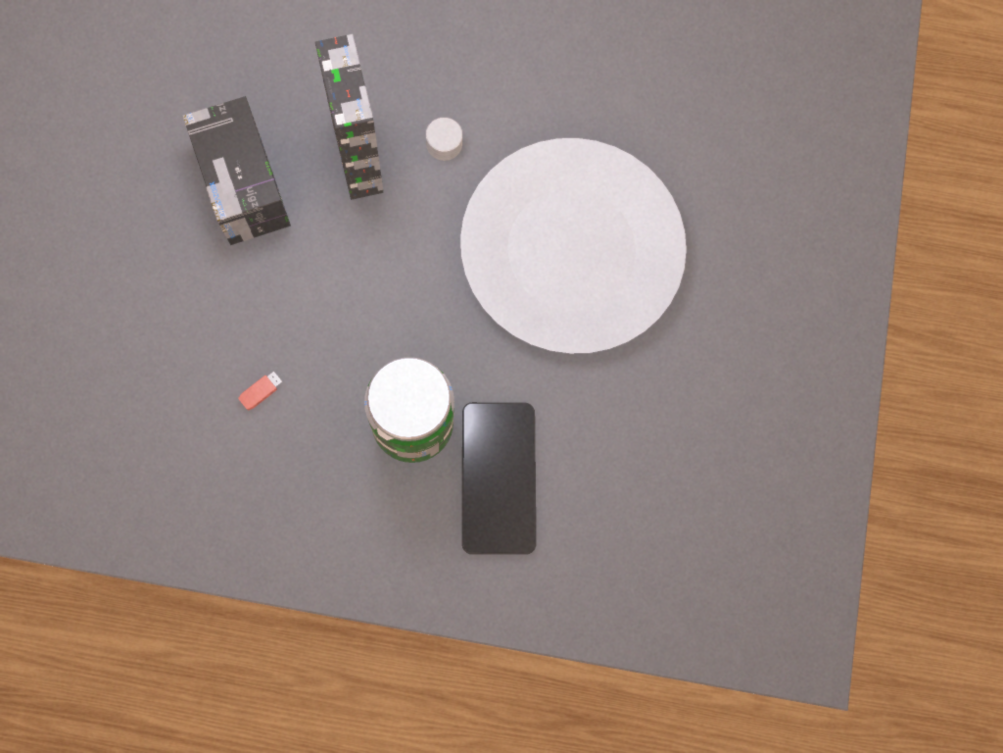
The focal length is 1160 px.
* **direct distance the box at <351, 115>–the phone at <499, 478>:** 0.40m
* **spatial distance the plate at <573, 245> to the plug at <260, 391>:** 0.37m
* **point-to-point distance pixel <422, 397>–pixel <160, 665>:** 0.93m
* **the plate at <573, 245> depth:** 1.28m
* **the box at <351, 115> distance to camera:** 1.10m
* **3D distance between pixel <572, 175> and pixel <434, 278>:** 0.19m
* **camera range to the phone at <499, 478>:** 1.21m
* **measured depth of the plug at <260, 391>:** 1.22m
